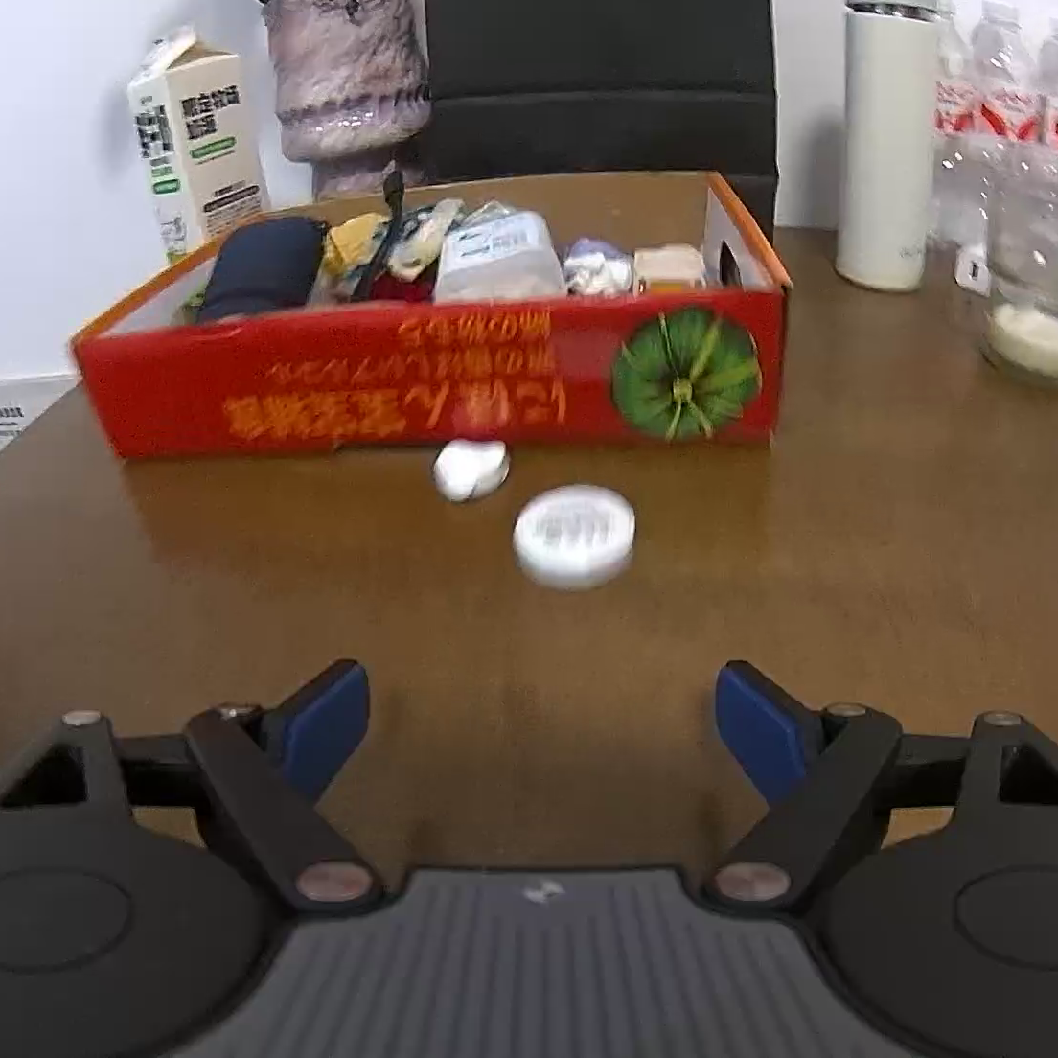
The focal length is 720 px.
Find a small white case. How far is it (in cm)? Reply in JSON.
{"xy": [472, 470], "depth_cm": 27.1}
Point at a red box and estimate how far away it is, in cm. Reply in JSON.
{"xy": [448, 379], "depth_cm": 27.1}
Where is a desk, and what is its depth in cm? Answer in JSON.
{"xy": [928, 580], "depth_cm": 21.4}
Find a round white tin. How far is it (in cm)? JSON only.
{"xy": [575, 537], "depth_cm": 23.4}
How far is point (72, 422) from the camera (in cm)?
37.6
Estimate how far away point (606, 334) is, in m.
0.25
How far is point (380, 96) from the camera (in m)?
0.47
